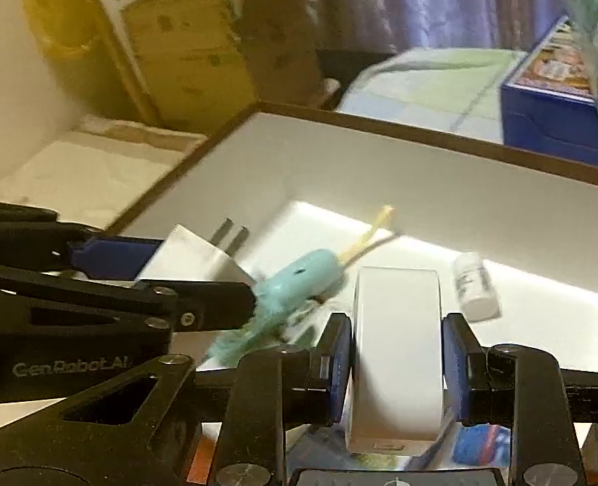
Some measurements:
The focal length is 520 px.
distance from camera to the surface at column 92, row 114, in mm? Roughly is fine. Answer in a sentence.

Along the camera's viewing axis, the surface at column 92, row 114 is 1477 mm out.

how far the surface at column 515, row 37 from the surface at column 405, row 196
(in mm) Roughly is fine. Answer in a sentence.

Going straight from the surface at column 515, row 37 to the surface at column 405, row 196 covers 1128 mm.

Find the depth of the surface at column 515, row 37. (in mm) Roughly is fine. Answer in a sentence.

The surface at column 515, row 37 sits 1247 mm from the camera.

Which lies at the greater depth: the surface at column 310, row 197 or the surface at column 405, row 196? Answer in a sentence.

When the surface at column 310, row 197 and the surface at column 405, row 196 are compared by camera distance, the farther is the surface at column 310, row 197.

